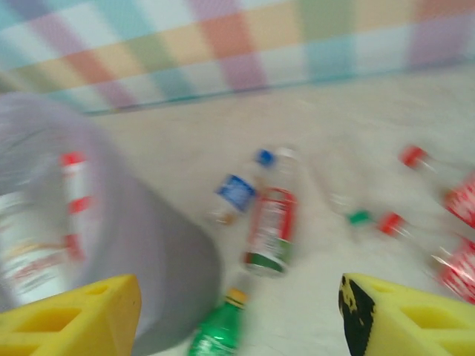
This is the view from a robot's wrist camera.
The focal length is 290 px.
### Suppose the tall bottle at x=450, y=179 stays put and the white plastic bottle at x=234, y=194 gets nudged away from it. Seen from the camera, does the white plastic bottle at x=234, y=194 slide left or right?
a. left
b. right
a

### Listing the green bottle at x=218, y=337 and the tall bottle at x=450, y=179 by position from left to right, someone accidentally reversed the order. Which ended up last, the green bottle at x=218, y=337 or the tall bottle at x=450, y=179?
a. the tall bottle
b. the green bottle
b

